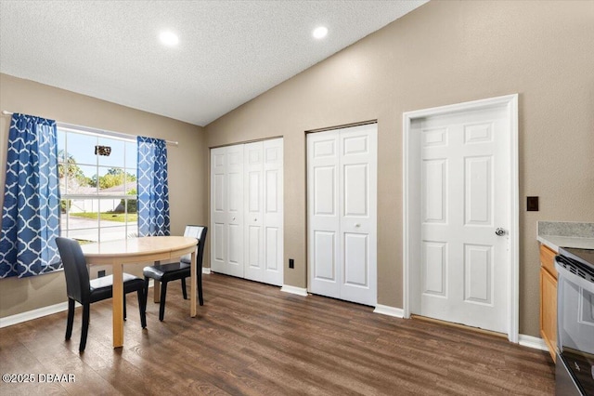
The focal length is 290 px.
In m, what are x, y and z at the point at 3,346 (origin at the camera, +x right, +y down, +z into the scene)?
(-2.39, 1.20, 2.36)

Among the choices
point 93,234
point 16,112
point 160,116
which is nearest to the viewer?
point 16,112

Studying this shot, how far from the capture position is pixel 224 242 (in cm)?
455

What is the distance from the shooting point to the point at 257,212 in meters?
4.15

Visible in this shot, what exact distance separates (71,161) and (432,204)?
3976 mm

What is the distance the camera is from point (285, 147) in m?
3.78

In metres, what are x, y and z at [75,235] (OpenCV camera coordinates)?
(-2.59, 0.44, 3.39)

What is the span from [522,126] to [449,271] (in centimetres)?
141

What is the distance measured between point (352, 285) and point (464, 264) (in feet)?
3.87

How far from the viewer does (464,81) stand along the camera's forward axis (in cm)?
263

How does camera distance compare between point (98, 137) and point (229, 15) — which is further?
point (98, 137)

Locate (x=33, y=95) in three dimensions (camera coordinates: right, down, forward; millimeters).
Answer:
(-2694, -1050, 2975)

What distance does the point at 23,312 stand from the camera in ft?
9.43

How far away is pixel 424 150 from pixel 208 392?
8.92 ft

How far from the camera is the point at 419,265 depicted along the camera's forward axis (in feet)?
9.63

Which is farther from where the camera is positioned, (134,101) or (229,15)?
(134,101)

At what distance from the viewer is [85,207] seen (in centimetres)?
346

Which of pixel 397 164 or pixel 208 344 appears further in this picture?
pixel 397 164

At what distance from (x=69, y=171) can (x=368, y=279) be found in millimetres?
3580

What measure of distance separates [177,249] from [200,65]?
6.57 feet

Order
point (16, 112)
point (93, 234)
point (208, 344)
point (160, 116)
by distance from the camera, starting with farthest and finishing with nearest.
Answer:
point (160, 116), point (93, 234), point (16, 112), point (208, 344)

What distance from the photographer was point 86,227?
348 cm

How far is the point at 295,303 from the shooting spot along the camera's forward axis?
3328 mm
